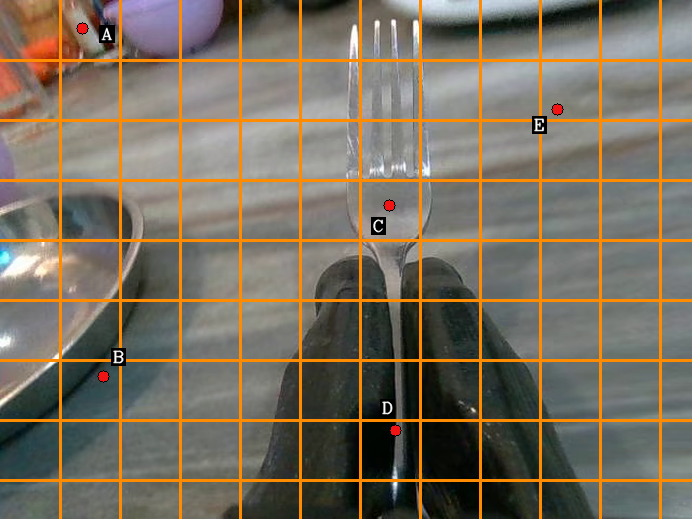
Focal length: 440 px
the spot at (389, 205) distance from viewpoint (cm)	11.8
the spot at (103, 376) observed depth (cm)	15.8
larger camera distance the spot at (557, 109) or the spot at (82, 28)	spot at (82, 28)
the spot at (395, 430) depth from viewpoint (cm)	6.6
